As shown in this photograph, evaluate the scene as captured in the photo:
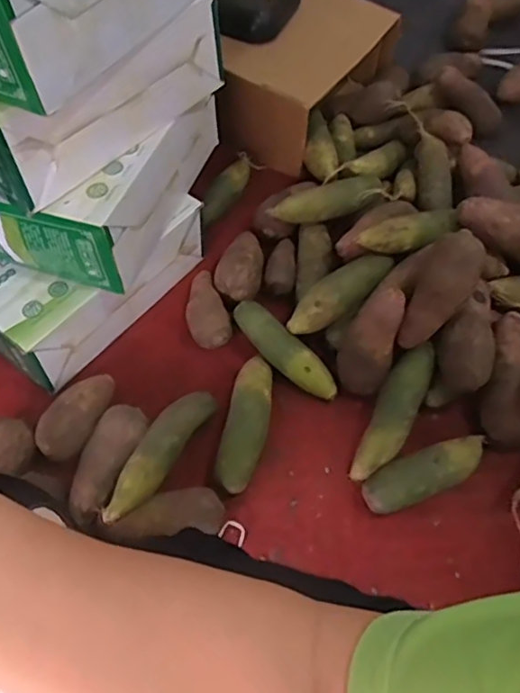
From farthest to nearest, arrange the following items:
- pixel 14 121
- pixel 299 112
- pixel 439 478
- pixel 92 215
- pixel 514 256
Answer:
1. pixel 299 112
2. pixel 514 256
3. pixel 439 478
4. pixel 92 215
5. pixel 14 121

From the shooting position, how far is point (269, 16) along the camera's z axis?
3.444 ft

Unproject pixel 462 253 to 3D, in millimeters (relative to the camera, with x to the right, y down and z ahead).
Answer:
(274, -127, 796)

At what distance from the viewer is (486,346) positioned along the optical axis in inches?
32.06

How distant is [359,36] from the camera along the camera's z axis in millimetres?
1111

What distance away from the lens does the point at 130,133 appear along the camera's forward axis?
2.458 feet

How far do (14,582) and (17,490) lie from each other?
52.2 centimetres

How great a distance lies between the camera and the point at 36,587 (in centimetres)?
22.8

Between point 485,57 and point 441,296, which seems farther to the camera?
point 485,57

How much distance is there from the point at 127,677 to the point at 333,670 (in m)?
0.081

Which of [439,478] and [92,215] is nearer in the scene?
[92,215]

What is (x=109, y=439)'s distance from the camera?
791 millimetres

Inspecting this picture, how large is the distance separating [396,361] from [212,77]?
0.490 metres

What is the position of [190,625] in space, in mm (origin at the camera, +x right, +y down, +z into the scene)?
(-27, 110, 240)

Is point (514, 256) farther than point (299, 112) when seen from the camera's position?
No

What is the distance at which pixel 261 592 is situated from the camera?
260 millimetres

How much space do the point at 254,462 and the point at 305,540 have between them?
12.2 cm

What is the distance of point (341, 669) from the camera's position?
0.246 metres

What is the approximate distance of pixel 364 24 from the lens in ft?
3.662

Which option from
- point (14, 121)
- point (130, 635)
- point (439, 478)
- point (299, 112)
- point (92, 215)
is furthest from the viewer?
point (299, 112)

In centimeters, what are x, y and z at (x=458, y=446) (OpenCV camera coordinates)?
(27.2, 13.7, 82.4)

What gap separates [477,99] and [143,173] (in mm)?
742

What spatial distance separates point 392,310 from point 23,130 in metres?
0.521
